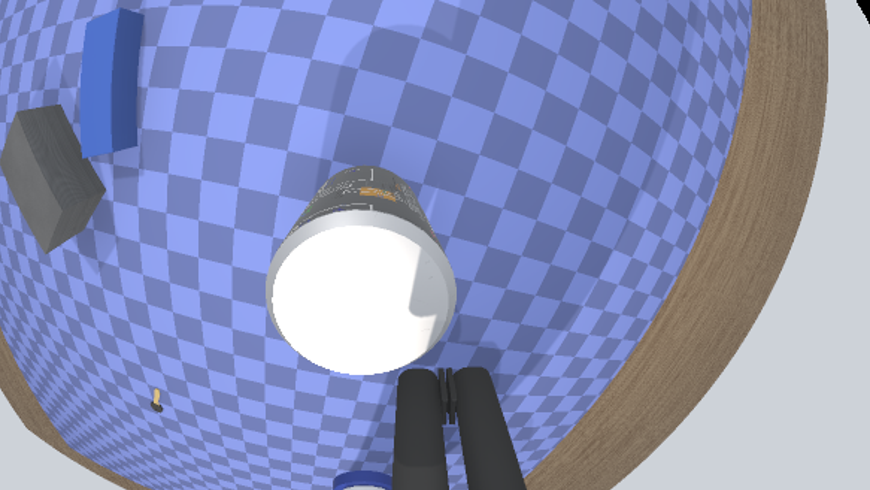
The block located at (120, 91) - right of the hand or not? No.
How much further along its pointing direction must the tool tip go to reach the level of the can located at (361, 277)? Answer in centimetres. Approximately 1.5 centimetres.
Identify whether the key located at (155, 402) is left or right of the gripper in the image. Left.
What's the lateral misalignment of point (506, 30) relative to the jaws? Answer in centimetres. 5.1 centimetres right.
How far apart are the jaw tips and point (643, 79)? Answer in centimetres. Approximately 27.3 centimetres.
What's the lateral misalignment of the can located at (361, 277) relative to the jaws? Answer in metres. 0.028 metres left.
